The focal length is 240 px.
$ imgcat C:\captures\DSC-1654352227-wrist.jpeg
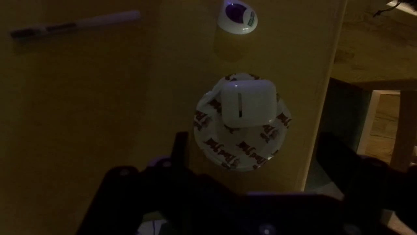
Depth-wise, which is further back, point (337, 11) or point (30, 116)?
Point (337, 11)
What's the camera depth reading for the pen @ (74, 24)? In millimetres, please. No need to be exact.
280 mm
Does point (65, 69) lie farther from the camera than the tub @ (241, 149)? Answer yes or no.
Yes
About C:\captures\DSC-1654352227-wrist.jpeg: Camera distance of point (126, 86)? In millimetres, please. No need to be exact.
296 mm
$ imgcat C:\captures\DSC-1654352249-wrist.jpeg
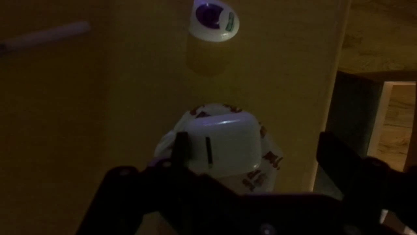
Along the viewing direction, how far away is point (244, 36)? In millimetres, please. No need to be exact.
260 mm
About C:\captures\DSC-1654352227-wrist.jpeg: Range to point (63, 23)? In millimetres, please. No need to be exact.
278 mm
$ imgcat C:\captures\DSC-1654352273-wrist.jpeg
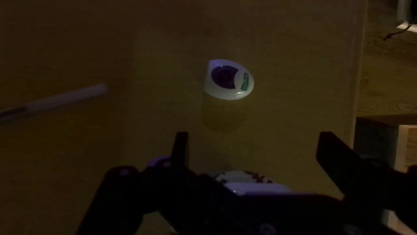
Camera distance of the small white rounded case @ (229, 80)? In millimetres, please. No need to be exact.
238 mm
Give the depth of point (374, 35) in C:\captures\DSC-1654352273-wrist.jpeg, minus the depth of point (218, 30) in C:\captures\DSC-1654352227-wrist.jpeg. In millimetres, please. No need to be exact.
902 mm
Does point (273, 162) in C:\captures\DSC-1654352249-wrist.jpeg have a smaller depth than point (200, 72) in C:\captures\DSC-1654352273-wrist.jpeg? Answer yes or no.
Yes
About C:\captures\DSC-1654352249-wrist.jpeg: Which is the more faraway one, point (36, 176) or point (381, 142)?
Point (381, 142)
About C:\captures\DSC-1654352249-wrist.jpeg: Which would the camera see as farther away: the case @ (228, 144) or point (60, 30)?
Point (60, 30)
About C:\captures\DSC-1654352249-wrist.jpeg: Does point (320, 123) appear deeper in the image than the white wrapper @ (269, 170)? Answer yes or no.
Yes
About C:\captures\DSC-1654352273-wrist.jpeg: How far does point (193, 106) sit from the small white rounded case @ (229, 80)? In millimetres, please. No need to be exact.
46 mm
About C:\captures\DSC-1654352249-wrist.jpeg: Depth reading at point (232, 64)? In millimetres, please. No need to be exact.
261 mm
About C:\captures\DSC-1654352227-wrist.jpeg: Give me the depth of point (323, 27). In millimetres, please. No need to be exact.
338 mm
